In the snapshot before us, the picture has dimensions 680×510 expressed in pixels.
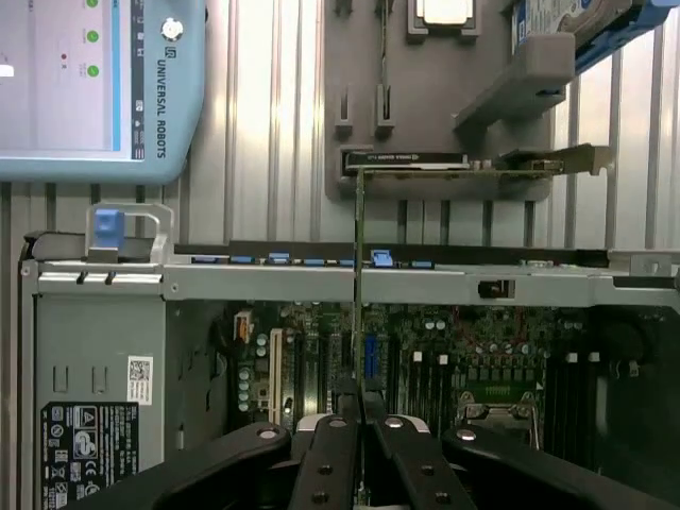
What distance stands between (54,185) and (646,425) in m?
0.53

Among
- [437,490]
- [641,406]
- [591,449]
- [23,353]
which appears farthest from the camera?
[591,449]

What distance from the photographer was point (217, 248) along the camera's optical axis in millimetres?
372

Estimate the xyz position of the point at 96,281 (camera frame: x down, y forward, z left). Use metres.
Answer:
(0.011, 0.211, 0.123)

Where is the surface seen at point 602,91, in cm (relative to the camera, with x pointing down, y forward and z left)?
(-15.9, 39.2, -25.0)

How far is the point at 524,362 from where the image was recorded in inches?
14.66

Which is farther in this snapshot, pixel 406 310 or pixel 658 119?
pixel 658 119

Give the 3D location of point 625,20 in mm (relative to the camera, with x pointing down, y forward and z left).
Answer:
(-138, 239, -165)

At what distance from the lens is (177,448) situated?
0.24 m

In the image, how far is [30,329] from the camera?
0.21m

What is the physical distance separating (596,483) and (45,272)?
24.2cm

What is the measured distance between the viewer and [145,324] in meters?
0.22

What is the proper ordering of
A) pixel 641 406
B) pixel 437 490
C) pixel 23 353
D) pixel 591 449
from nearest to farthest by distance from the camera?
pixel 437 490 < pixel 23 353 < pixel 641 406 < pixel 591 449

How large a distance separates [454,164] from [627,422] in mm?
256

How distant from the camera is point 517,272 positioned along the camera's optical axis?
0.23 m

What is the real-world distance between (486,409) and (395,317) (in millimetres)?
115

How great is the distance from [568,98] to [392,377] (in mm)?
308

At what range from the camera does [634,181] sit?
1.297ft

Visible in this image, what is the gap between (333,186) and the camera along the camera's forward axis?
14.93 inches

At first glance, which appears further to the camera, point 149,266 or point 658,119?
point 658,119

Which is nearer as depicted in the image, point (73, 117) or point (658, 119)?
point (73, 117)

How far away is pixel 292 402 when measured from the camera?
0.36 m

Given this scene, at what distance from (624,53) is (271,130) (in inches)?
13.41
